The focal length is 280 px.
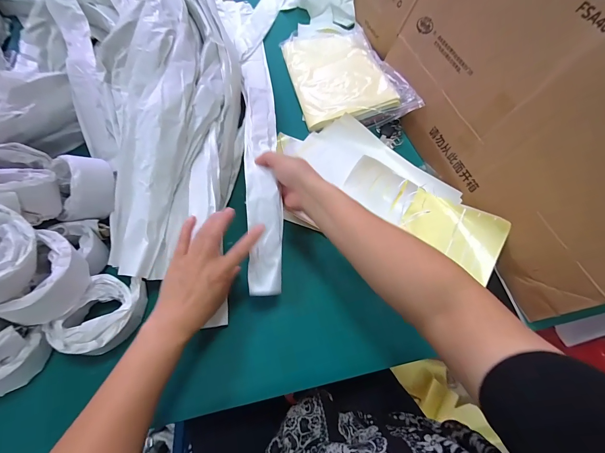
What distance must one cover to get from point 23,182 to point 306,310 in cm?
39.6

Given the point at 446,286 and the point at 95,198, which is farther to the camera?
the point at 95,198

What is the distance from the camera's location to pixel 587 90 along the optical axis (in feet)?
1.20

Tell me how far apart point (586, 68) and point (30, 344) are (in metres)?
0.76

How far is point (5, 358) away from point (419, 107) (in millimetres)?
722

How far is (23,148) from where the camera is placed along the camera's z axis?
1.441 feet

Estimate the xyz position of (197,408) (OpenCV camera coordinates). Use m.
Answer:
(-0.131, 0.225, 0.352)

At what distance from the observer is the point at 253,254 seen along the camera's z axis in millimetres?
384

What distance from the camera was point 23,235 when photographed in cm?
30.3

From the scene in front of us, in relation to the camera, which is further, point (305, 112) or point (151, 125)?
point (305, 112)

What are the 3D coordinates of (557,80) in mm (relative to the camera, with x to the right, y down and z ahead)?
(350, -201, 391)

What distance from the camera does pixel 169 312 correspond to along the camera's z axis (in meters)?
0.31

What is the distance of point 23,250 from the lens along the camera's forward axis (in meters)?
0.30

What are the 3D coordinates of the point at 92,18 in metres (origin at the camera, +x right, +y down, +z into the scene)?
(-0.432, -0.427, 0.585)

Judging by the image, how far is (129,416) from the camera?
26.5cm

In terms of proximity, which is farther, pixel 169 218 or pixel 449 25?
pixel 449 25

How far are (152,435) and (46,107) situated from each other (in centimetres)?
90.7

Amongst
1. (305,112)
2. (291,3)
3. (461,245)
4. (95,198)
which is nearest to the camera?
(95,198)

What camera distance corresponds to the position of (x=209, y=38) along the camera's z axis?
551 mm

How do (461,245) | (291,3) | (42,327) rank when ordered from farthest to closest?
1. (291,3)
2. (461,245)
3. (42,327)

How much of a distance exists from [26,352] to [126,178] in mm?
235

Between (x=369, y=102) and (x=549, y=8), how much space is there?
0.28 m

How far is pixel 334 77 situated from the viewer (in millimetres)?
627
